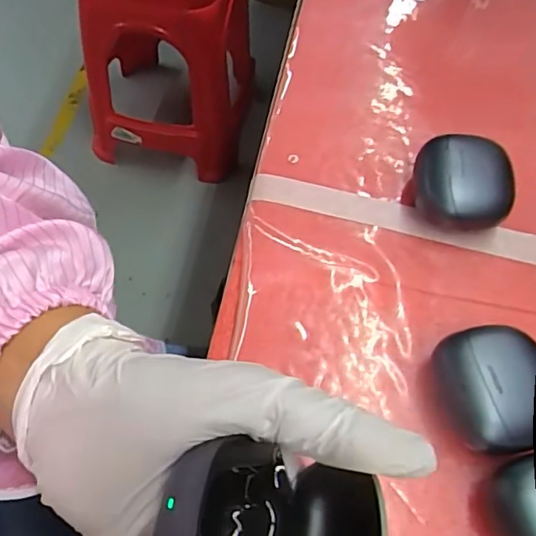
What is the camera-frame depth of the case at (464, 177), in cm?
30.1
